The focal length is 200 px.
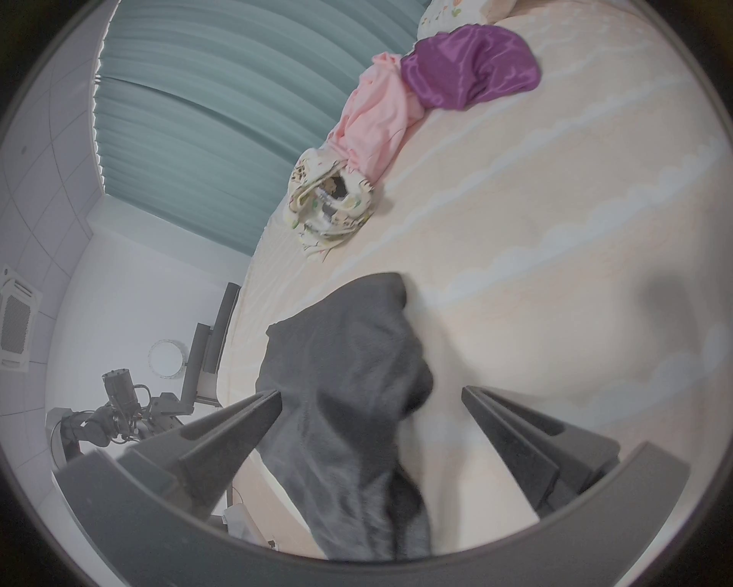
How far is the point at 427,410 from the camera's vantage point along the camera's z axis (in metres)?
0.100

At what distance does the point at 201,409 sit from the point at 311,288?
9.095ft

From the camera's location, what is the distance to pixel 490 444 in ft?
0.226

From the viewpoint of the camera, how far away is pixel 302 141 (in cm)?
127.5

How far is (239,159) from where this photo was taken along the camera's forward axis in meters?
1.338

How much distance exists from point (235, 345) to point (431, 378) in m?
0.875

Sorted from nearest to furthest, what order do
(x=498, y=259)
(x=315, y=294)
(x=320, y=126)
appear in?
(x=498, y=259)
(x=315, y=294)
(x=320, y=126)

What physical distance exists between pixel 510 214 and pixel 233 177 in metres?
2.206

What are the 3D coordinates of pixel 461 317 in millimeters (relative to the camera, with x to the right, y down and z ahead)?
(54, 13, 105)

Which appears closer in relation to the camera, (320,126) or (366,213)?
(366,213)

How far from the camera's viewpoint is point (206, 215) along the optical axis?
186.4 cm

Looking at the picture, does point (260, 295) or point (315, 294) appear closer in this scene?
point (315, 294)

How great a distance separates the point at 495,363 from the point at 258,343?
48.9 centimetres

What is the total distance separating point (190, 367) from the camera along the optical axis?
1.768 meters

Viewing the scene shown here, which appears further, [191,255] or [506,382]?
[191,255]

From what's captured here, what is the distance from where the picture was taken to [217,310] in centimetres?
234.2

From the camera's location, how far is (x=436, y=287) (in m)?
0.125

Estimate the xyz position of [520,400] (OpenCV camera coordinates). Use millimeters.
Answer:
(69, 47, 68)

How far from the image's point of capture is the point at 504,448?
50mm

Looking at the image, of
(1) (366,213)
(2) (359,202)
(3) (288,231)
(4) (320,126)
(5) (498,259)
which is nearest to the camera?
(5) (498,259)

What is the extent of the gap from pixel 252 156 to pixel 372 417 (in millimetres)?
2003

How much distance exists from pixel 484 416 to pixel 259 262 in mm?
1062

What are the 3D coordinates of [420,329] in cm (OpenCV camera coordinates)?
(3.5, 2.2, 12.3)
